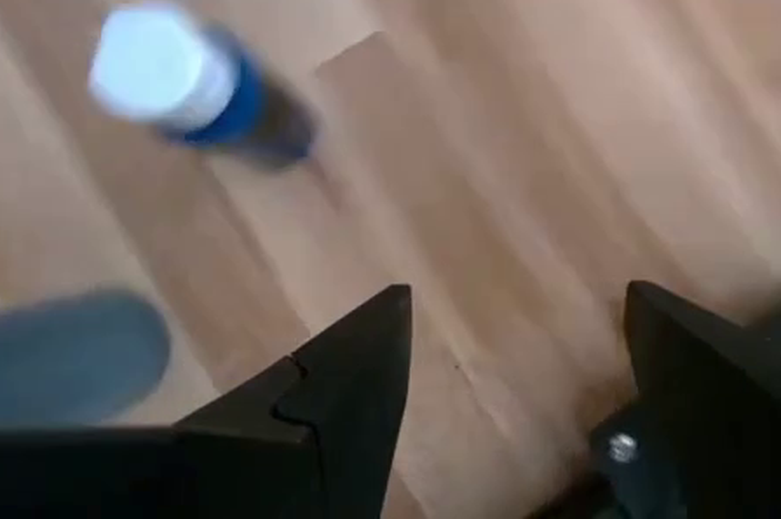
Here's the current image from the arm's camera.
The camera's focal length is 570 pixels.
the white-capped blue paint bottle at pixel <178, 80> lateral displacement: Left 80 mm.
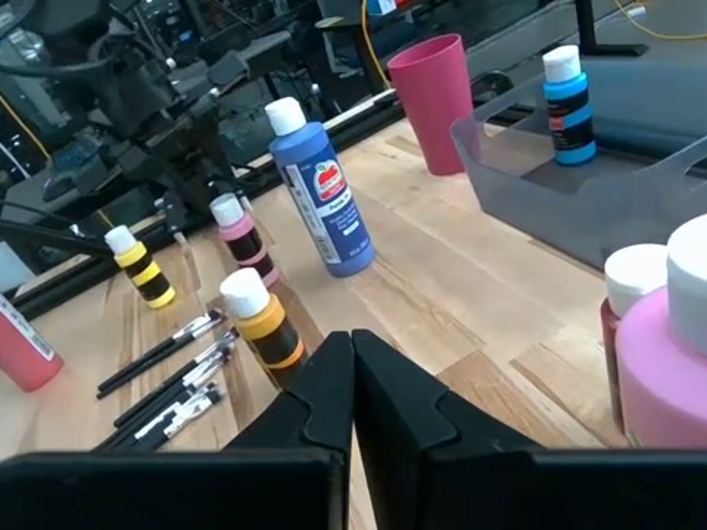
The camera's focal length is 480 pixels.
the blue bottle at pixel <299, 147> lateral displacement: Left 22 mm.
